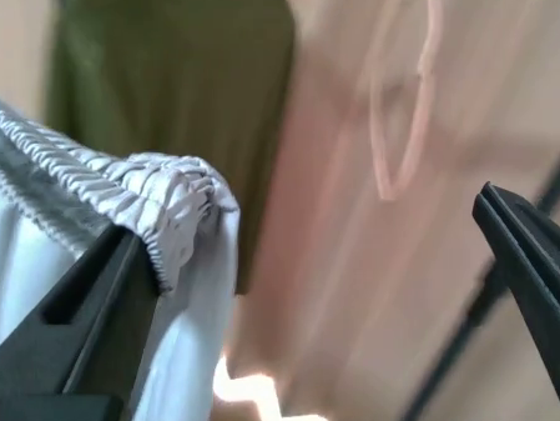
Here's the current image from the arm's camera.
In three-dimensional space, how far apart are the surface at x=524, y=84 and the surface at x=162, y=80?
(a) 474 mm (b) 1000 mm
(a) 474 mm
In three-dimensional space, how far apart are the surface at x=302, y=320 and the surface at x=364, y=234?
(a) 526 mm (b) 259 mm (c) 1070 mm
(b) 259 mm
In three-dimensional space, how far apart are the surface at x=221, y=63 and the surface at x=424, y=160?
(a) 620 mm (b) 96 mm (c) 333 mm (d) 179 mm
(c) 333 mm
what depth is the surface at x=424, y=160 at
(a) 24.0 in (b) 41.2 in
(a) 24.0 in
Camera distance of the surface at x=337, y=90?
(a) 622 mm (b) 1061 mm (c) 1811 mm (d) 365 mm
(a) 622 mm
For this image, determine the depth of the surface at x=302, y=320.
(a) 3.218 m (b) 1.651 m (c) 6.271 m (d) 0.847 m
(d) 0.847 m
